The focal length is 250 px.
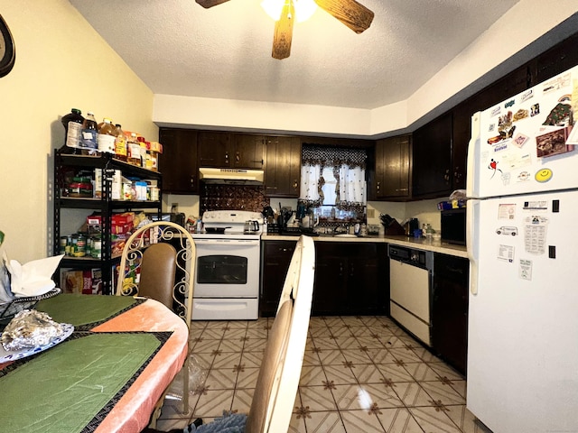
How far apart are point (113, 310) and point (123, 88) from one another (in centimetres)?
206

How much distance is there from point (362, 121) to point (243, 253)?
207cm

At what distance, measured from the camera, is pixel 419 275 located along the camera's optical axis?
2166 millimetres

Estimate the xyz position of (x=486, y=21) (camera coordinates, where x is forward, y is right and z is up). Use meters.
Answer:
(1.60, 1.29, 1.28)

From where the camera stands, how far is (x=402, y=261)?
2.46m

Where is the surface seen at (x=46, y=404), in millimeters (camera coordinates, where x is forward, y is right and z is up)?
(473, -467, -362)

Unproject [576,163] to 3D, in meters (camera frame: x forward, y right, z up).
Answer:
(0.90, 1.06, 0.19)

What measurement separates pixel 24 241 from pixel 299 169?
7.96ft

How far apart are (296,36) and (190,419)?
2.51 meters

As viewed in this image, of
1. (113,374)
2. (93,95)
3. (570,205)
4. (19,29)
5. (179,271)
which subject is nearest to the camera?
(113,374)

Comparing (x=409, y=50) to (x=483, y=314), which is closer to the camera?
(x=483, y=314)

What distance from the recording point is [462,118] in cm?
212

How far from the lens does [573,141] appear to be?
0.89 m

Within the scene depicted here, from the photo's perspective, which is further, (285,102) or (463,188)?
(285,102)

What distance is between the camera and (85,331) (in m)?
0.76

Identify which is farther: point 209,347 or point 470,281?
point 209,347

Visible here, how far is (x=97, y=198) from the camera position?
1.47 meters

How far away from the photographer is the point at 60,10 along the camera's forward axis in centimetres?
147

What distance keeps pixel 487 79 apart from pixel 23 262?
10.4ft

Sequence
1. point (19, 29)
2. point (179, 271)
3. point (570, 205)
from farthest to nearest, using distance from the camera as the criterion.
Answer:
1. point (179, 271)
2. point (19, 29)
3. point (570, 205)

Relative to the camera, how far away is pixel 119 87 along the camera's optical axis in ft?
6.86

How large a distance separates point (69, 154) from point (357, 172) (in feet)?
9.59

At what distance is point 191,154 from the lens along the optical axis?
2.90 metres
